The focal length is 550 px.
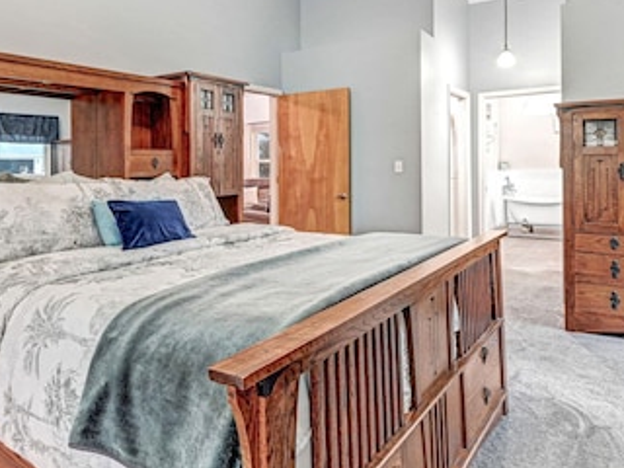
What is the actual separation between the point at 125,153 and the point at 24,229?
1.29 meters

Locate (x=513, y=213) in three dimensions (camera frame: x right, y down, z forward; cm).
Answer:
(310, -38, 921)

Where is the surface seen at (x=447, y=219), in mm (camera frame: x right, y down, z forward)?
(1305, -178, 5731)

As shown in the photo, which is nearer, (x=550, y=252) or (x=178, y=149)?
(x=178, y=149)

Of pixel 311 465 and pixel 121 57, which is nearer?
pixel 311 465

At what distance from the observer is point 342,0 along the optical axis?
17.6 ft

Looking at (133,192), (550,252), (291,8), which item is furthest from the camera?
(550,252)

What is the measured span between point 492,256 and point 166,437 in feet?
6.62

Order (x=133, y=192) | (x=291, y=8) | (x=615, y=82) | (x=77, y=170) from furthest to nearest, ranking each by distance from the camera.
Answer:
(x=291, y=8) → (x=615, y=82) → (x=77, y=170) → (x=133, y=192)

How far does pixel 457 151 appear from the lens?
6671 millimetres

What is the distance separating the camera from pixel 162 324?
4.42ft

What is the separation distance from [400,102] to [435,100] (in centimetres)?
65

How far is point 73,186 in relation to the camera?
2.56 meters

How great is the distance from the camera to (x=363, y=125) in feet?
16.8

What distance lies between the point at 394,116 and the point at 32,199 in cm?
345

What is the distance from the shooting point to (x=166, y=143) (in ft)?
12.8

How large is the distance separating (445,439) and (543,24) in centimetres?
584

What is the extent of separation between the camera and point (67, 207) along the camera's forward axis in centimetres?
239

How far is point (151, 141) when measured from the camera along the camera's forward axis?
3.98 meters

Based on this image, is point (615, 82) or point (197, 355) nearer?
point (197, 355)

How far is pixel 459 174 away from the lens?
6.76m

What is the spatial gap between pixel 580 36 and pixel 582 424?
3.21 metres

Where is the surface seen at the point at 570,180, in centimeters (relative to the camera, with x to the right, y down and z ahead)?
(181, -41, 422)
